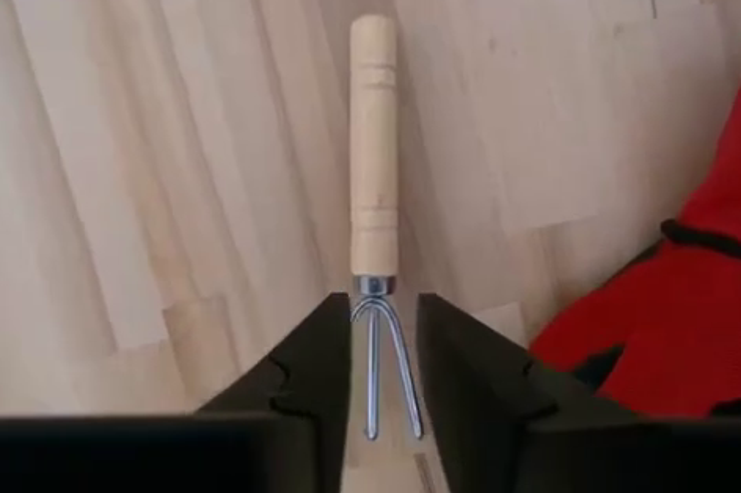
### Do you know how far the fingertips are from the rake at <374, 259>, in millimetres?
68

